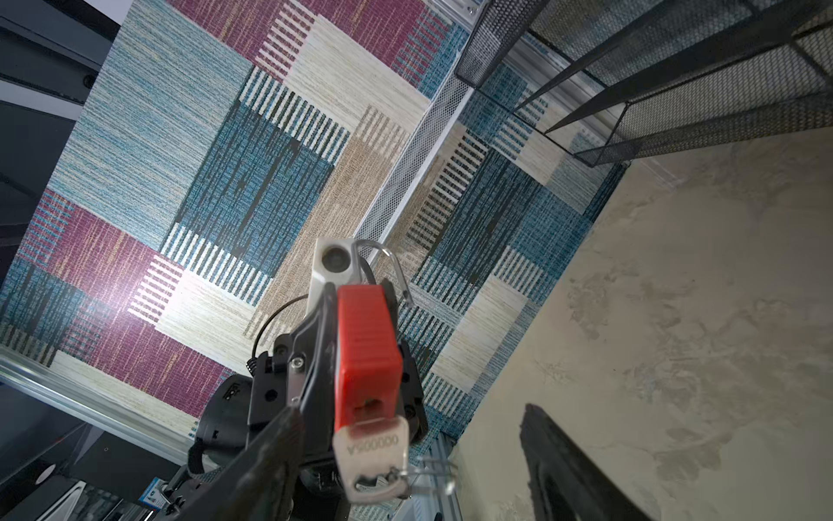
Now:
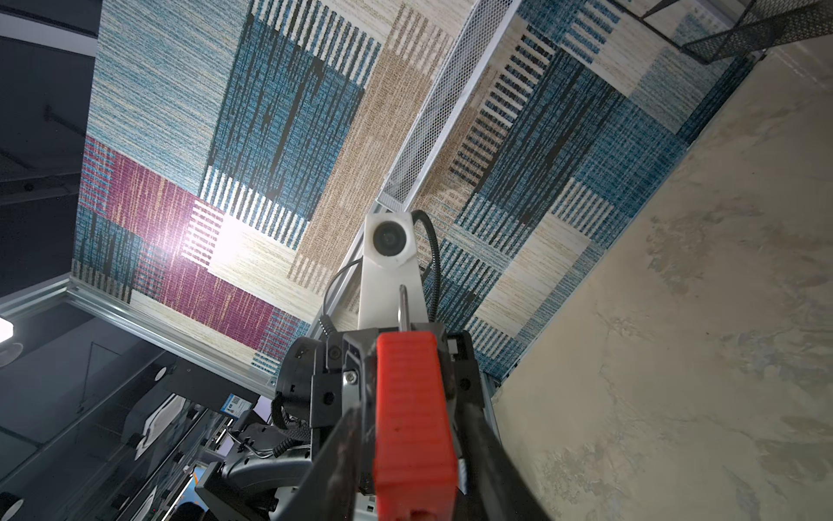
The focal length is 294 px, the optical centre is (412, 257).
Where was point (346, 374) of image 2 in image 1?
moved
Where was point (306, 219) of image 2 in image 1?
[270, 276]
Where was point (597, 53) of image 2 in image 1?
[518, 153]
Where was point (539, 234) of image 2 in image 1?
[485, 293]
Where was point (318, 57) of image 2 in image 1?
[295, 138]
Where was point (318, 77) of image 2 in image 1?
[294, 153]
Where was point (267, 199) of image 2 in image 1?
[232, 256]
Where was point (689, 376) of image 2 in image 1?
[605, 407]
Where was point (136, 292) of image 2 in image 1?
[61, 353]
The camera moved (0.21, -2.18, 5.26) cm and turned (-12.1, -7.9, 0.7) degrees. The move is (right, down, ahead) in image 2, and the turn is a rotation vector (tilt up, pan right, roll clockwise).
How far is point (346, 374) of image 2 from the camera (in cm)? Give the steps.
Match in image 1: it moved, so can't triangulate
Depth by eye ≈ 16.6 cm
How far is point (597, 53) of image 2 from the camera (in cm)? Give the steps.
Match in image 1: (518, 153)
Lens distortion: small, but non-square pixels can throw off triangulation
Depth by eye ≈ 47.9 cm
